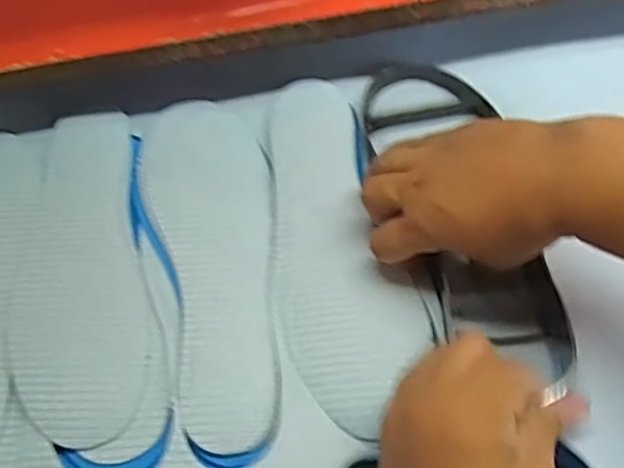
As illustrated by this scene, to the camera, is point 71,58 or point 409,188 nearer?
point 409,188

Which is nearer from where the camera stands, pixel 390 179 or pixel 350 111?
pixel 390 179

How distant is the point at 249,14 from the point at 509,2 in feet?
0.592

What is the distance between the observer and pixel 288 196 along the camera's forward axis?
451 millimetres

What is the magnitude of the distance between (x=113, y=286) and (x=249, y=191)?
0.114 meters

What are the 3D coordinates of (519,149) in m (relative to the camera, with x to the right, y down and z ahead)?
(0.103, -0.042, 0.313)

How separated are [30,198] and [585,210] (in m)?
0.385

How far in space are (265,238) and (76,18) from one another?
19.7cm

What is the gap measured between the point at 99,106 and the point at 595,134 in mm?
367

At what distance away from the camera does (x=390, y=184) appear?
370mm

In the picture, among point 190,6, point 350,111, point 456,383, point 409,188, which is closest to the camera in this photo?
point 456,383

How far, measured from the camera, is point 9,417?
1.312ft

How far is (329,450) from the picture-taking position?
1.152ft

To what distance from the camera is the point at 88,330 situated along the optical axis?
0.418 metres

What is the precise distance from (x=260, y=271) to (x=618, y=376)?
224 mm

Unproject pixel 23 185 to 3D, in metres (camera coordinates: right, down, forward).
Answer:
(-0.219, -0.037, 0.478)

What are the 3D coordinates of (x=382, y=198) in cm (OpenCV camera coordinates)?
(4.2, -2.1, 37.5)

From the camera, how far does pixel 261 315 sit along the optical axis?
0.411 meters

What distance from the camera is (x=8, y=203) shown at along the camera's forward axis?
0.474 m

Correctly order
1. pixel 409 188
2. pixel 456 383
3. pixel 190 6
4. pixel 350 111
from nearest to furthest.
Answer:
pixel 456 383 → pixel 409 188 → pixel 190 6 → pixel 350 111

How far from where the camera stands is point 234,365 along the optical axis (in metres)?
0.398

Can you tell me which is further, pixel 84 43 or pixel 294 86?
pixel 294 86

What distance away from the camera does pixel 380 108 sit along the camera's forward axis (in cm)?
47.3
